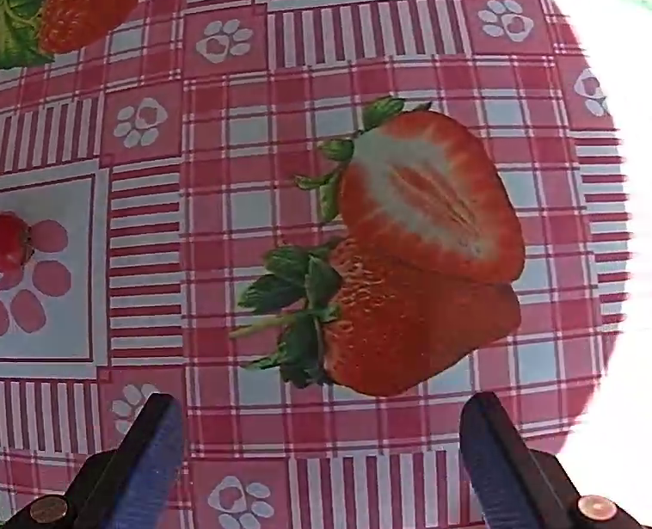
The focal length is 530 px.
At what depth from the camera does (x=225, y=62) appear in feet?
0.55

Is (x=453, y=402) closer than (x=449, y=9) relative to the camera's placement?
Yes

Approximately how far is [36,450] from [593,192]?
0.20m

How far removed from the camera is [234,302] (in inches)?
6.04

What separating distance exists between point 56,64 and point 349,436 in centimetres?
17.0

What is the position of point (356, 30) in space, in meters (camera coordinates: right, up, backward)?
(0.010, 0.079, -0.166)

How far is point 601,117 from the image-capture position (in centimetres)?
15.5

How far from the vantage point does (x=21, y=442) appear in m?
0.15

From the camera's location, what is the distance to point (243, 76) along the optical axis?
16.6 centimetres

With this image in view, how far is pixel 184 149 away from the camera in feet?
0.53

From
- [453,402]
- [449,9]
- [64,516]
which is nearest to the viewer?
[64,516]

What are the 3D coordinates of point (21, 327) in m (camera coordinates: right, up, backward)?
(-0.103, -0.021, -0.157)

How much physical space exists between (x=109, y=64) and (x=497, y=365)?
0.17 metres

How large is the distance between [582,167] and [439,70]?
5.6 centimetres

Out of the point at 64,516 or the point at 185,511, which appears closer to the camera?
the point at 64,516

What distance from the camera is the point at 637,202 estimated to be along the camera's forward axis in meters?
0.15

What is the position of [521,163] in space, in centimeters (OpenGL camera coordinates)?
(6.0, 3.1, -15.4)

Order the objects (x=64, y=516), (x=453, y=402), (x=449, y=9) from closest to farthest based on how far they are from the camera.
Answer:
1. (x=64, y=516)
2. (x=453, y=402)
3. (x=449, y=9)

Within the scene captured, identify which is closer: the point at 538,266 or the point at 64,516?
the point at 64,516

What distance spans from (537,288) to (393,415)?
5.6cm

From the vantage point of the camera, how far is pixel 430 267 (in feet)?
0.49

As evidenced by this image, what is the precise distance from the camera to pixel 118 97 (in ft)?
0.55

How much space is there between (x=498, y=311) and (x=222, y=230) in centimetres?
8.5
